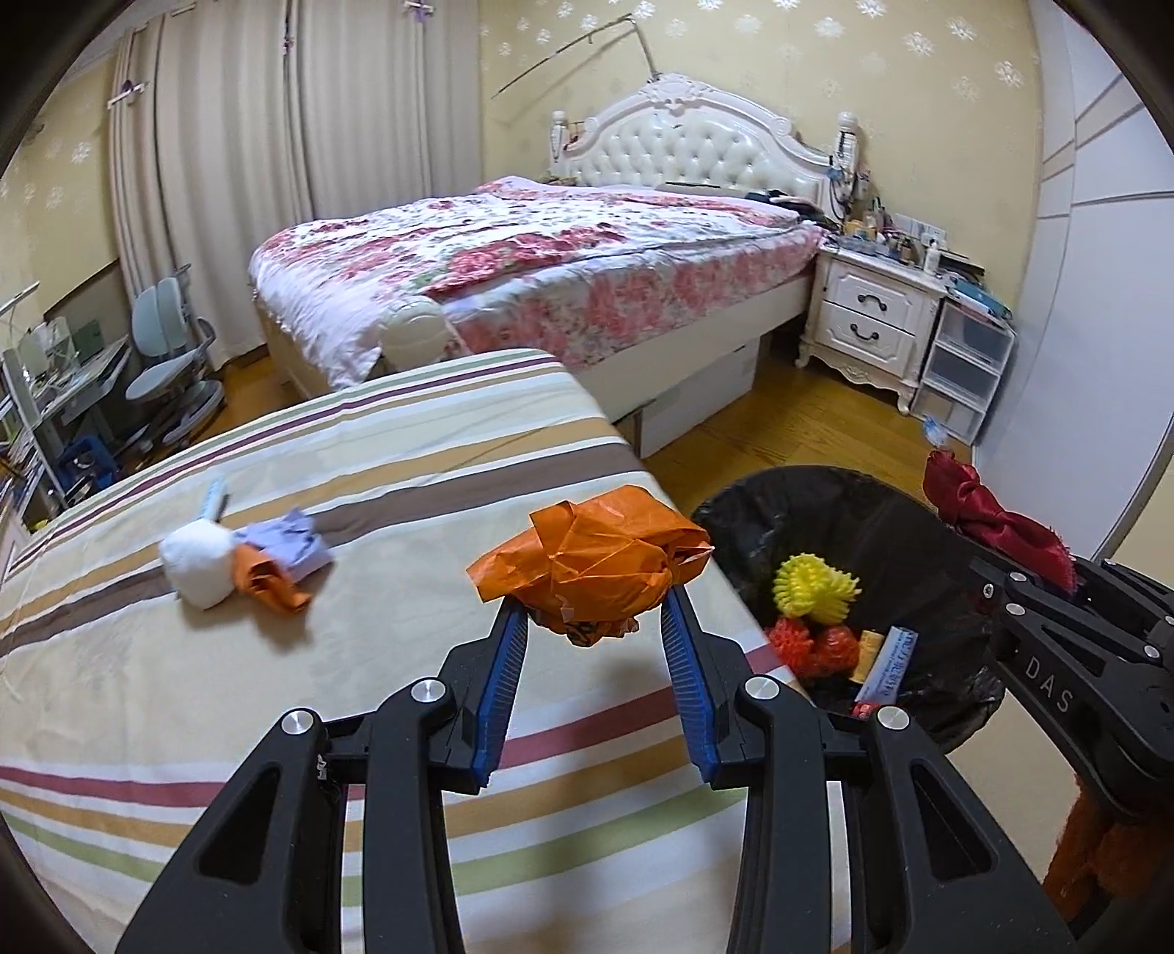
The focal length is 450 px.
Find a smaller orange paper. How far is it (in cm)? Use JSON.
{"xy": [275, 584], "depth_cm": 15.9}
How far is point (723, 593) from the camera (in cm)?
19.4
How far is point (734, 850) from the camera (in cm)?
10.9
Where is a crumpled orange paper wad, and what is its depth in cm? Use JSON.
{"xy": [594, 562], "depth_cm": 10.4}
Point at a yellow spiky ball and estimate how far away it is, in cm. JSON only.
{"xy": [814, 584], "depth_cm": 32.6}
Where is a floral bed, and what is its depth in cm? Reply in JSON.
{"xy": [528, 265], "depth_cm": 66.9}
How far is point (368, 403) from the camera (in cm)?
32.3
